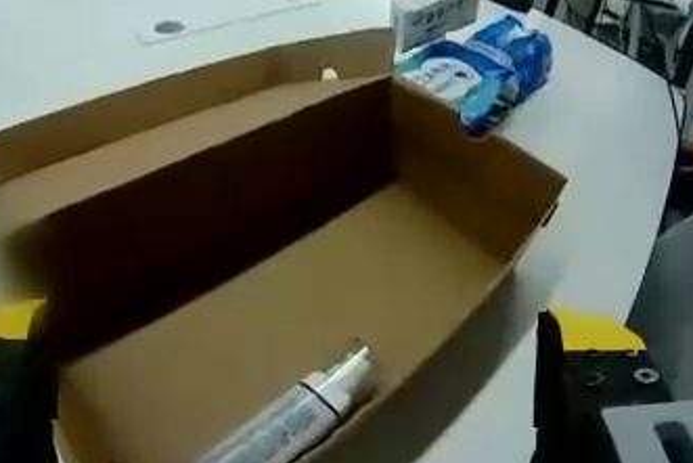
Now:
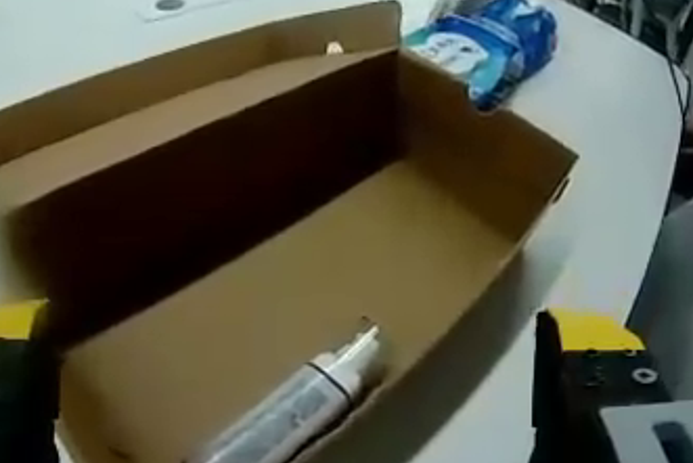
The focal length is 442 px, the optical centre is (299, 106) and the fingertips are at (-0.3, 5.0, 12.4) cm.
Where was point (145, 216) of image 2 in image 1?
[143, 238]
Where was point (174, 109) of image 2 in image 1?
[173, 133]
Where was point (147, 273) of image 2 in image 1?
[145, 292]
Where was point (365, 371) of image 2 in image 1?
[354, 390]
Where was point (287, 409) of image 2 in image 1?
[278, 426]
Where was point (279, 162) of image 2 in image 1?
[274, 186]
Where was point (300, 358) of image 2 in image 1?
[293, 376]
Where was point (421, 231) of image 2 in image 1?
[414, 253]
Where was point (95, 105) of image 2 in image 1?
[95, 128]
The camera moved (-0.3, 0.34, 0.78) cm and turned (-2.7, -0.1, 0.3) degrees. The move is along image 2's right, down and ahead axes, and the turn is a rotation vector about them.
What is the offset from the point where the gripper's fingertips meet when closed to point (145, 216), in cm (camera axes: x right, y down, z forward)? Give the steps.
Same point in image 1: (143, 238)
Lens distortion: too large to triangulate
Depth by eye ≈ 22.2 cm
Right of the camera ≈ -8.2 cm
Down from the camera ≈ 5.9 cm
From the fingertips = (right, down, depth) − fingertips = (-8.2, 5.9, 22.2) − (-0.3, 5.0, 12.4) = (-7.9, 0.9, 9.8) cm
If I closed now, would that point be between the fingertips? no
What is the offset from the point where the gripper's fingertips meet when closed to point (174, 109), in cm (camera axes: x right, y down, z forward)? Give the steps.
Same point in image 1: (173, 133)
Lens distortion: small
With the camera's turn undone = (173, 133) rotated by (2.7, 0.1, -0.3) degrees = (174, 113)
Parallax in y = 113 − 109 = 4 px, too small to triangulate
Depth by eye ≈ 30.0 cm
Right of the camera ≈ -8.7 cm
Down from the camera ≈ 0.2 cm
From the fingertips = (right, down, depth) − fingertips = (-8.7, 0.2, 30.0) − (-0.3, 5.0, 12.4) = (-8.4, -4.8, 17.6) cm
If I closed now, would that point be between the fingertips? no
